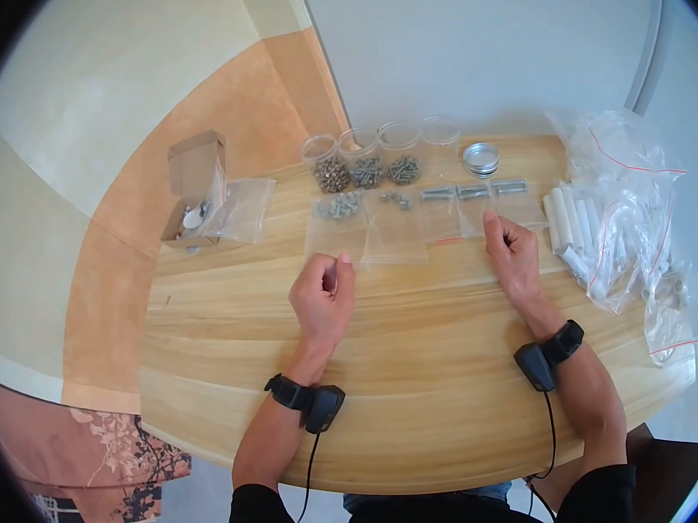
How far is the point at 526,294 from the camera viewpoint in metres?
0.271

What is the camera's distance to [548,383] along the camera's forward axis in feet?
0.781

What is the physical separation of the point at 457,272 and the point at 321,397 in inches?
9.88

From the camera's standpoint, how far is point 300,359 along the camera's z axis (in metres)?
0.325

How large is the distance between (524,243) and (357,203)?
27.4 centimetres

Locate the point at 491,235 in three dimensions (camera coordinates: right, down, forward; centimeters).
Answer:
(17.2, -3.2, 29.0)

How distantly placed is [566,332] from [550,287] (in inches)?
4.04

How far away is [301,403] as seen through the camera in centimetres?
31.0

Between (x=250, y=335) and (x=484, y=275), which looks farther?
(x=250, y=335)

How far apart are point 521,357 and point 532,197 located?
266mm

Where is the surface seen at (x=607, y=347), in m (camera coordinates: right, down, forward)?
(0.361, 0.123, 0.227)

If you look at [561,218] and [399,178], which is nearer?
[561,218]

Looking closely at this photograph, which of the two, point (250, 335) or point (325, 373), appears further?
point (250, 335)

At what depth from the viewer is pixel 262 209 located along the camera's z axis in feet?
1.592

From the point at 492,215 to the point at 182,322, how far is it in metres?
0.577

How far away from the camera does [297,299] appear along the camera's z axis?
315 millimetres

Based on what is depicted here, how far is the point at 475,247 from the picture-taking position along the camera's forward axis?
36.8 centimetres

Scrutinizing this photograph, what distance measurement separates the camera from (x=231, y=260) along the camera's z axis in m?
0.485

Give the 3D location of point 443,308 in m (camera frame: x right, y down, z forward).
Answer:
(0.129, 0.065, 0.348)

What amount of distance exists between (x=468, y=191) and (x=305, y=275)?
0.950 feet

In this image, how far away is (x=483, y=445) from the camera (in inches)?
9.93
